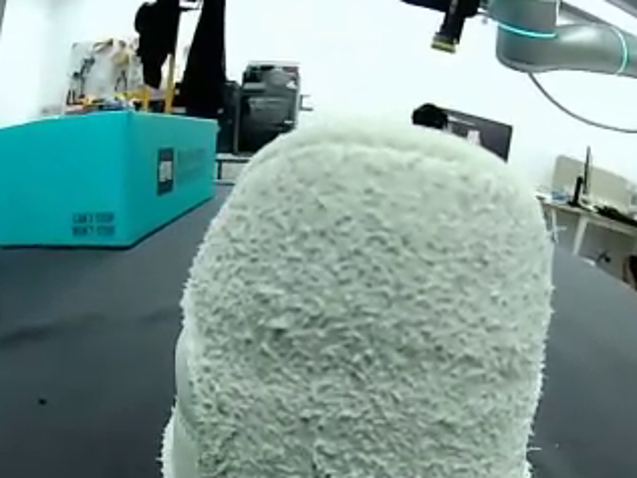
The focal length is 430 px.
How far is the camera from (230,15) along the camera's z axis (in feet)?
9.382

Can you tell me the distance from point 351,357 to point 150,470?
0.122 m

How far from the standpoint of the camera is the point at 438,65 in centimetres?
298.3

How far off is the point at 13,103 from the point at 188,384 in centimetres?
373.7

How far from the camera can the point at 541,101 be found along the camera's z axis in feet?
9.912

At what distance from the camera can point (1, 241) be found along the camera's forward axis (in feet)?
1.312

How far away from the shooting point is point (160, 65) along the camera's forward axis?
2172 millimetres

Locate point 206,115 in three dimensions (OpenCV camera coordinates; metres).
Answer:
(-0.655, -0.757, 2.427)

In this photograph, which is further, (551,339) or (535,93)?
(535,93)

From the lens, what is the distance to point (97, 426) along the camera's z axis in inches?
5.93

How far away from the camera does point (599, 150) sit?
3074mm

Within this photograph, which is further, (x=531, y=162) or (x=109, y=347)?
(x=531, y=162)

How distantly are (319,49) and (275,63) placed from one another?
0.410m

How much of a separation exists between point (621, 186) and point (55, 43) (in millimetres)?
4930

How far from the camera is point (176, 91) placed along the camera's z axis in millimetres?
2460

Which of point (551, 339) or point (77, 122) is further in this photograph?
point (77, 122)

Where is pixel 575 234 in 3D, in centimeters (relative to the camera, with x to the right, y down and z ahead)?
(189.7, -12.5, 278.0)

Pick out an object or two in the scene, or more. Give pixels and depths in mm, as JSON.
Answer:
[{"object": "shoe", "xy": [363, 351], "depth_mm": 54}, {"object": "teal shoebox", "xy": [81, 178], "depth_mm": 386}]
